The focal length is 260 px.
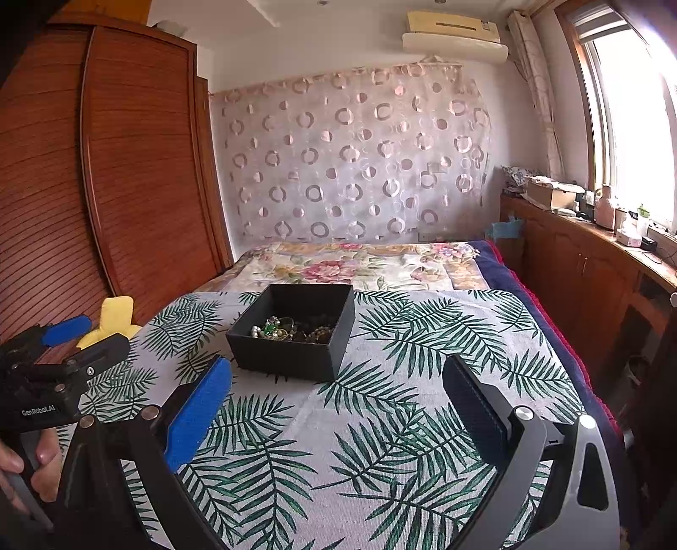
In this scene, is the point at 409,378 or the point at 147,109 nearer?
the point at 409,378

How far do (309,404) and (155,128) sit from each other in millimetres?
1277

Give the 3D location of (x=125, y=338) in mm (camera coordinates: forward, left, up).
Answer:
(128, 140, -35)

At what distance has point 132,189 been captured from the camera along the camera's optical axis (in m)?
0.757

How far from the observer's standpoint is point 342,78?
1.601m

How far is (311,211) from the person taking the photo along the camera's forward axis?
216.3 cm

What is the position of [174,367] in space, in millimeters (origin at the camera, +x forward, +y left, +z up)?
(307, 233, -117)

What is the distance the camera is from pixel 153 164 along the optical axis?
849mm

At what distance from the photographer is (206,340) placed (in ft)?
1.190

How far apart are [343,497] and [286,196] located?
2229 mm

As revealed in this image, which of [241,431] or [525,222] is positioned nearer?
[241,431]

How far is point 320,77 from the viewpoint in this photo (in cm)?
161.8

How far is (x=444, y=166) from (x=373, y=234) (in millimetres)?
836

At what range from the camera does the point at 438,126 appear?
5.441 ft

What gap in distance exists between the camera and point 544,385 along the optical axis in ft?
0.676

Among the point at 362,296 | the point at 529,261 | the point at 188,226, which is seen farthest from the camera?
the point at 529,261

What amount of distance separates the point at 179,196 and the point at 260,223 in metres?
1.230

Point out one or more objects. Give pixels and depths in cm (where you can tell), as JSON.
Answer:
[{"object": "box", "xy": [288, 360], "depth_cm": 27.0}, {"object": "wooden cabinet", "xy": [593, 262]}]
